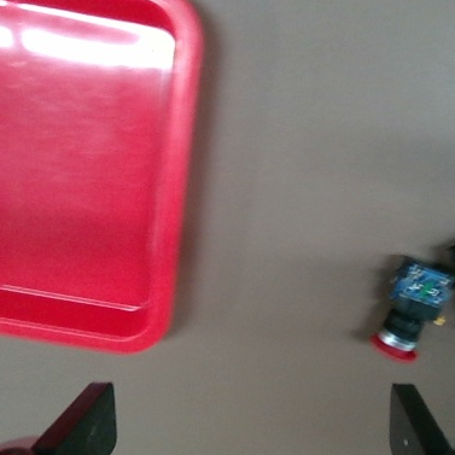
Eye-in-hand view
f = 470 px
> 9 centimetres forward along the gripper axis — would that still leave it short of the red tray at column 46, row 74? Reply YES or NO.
YES
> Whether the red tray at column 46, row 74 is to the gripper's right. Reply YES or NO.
NO
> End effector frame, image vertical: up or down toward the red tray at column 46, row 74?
Should be up.
